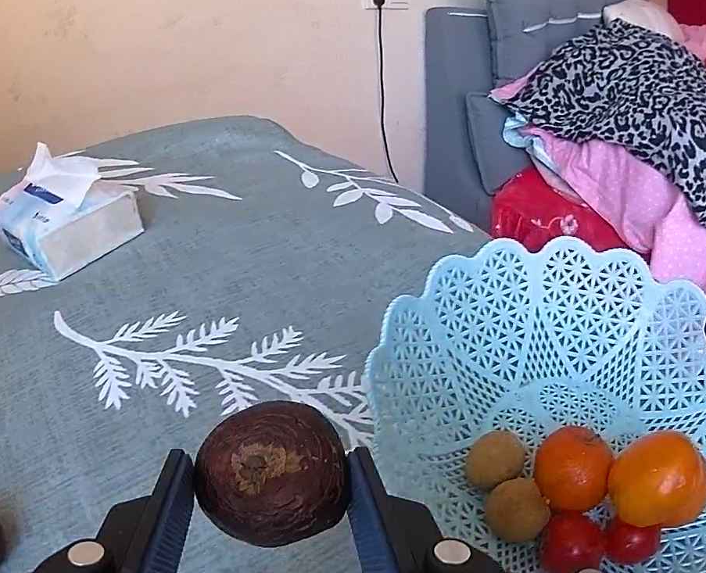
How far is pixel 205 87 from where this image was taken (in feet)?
3.686

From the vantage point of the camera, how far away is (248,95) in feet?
3.960

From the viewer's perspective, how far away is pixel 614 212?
1.184m

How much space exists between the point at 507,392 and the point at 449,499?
0.079 m

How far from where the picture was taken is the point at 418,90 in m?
1.542

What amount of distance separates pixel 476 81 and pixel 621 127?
545 millimetres

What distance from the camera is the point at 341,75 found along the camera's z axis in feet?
4.432

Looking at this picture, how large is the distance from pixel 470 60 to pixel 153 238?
1419 millimetres

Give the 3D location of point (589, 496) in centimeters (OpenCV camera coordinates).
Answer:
(10.1, 8.2, 16.8)

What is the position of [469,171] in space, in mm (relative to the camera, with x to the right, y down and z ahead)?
(395, -384, 1548)

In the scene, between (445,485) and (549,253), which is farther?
(549,253)

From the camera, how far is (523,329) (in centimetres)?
26.2

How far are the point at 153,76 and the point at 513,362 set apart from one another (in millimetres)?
1108

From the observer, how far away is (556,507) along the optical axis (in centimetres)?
17.4

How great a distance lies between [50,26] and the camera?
0.816 meters

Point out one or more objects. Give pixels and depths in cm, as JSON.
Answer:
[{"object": "leaf-print tablecloth", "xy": [40, 386], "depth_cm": 23.6}, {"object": "blue basket", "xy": [548, 324], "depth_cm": 26.3}, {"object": "dark brown fruit", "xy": [272, 484], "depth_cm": 10.7}]

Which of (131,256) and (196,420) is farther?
(131,256)

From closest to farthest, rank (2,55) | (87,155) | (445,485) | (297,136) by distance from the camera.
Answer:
1. (445,485)
2. (87,155)
3. (2,55)
4. (297,136)
